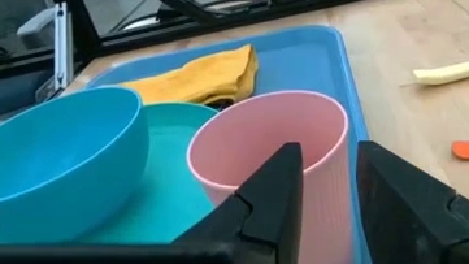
(1) If only the right half of the picture were blacked out, would the handle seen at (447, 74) be mostly blacked out too?
A) no
B) yes
Solution: B
(2) In the picture, is moving to the handle from the centre a move away from or towards the left edge?
A) away from
B) towards
Solution: A
(3) Compared with the handle, does the pink cup need the focus ring turned more toward minimum focus?
A) yes
B) no
Solution: A
(4) A rangefinder aimed at the pink cup accidentally measured the handle instead. Is the resulting reading for the pink cup too low or too high?
A) too high
B) too low
Solution: A
